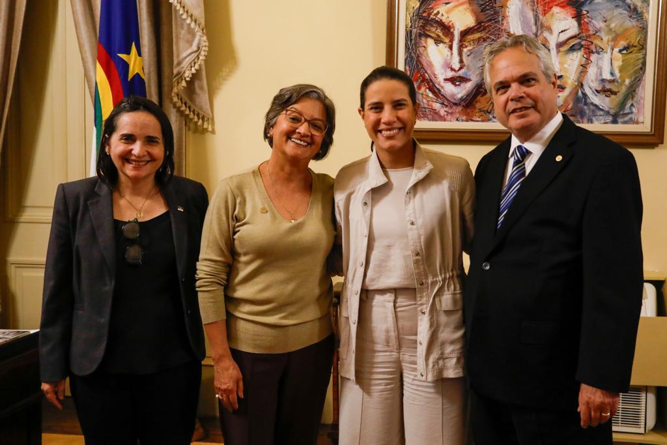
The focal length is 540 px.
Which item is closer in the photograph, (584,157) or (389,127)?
(584,157)

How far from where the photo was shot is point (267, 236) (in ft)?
5.31

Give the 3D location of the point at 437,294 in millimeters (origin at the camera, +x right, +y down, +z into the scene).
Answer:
(308, 213, 1604)

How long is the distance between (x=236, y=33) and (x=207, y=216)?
58.7 inches

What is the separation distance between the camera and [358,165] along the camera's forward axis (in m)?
1.78

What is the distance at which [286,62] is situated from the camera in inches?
109

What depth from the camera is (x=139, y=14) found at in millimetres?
2660

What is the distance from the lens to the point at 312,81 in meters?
2.77

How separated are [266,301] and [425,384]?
53 centimetres

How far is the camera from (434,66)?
268 centimetres

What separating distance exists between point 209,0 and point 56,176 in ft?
4.20

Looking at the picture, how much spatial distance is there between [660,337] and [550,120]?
1292 millimetres

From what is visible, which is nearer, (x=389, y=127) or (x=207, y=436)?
(x=389, y=127)

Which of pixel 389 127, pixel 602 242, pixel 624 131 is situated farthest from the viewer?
pixel 624 131

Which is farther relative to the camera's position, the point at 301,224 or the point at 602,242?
the point at 301,224

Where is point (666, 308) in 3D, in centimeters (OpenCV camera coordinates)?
(154, 40, 249)

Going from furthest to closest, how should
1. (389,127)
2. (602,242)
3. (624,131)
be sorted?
(624,131), (389,127), (602,242)

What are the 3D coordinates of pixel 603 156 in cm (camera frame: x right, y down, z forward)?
(67, -16, 134)

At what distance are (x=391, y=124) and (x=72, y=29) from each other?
218 centimetres

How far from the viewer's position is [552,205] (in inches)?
54.1

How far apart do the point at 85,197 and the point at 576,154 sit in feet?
4.52

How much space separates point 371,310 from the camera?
5.39ft

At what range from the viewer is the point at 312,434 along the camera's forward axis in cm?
172
